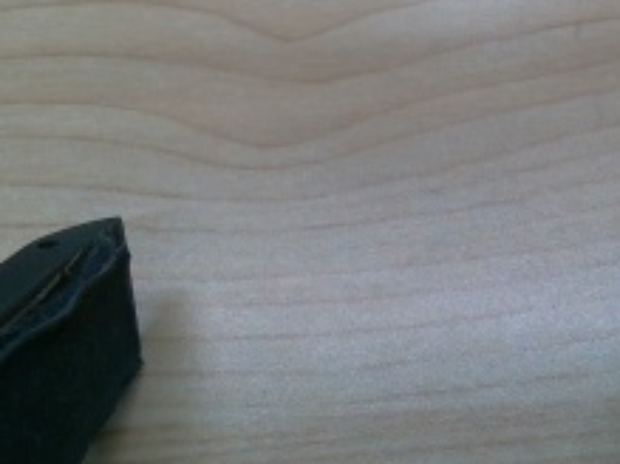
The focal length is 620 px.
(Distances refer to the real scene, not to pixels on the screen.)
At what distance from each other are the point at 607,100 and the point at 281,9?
0.255 feet

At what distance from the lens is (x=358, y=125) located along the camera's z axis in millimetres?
131

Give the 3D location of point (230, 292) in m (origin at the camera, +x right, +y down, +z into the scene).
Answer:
(-0.015, 0.011, 0.118)

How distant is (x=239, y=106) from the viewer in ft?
0.448

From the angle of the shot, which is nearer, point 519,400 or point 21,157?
point 519,400

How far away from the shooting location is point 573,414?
102 millimetres

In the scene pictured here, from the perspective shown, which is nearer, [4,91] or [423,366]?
[423,366]

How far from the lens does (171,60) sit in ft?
0.473

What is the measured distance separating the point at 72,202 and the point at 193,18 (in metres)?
0.053

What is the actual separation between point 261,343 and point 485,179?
0.055 meters

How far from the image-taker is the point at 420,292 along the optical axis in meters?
0.114

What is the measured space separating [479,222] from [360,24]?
0.057 metres

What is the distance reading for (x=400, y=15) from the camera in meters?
0.143

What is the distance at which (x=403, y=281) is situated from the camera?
4.54 inches

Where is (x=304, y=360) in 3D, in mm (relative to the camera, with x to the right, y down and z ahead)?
(-1, 23, 112)

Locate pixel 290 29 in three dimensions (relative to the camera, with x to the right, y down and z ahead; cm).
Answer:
(-0.4, -4.7, 14.5)

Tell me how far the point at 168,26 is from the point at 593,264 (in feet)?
0.357

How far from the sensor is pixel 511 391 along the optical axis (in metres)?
0.104

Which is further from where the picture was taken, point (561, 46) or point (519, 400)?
point (561, 46)

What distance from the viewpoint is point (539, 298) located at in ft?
0.363

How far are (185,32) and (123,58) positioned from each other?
0.050ft
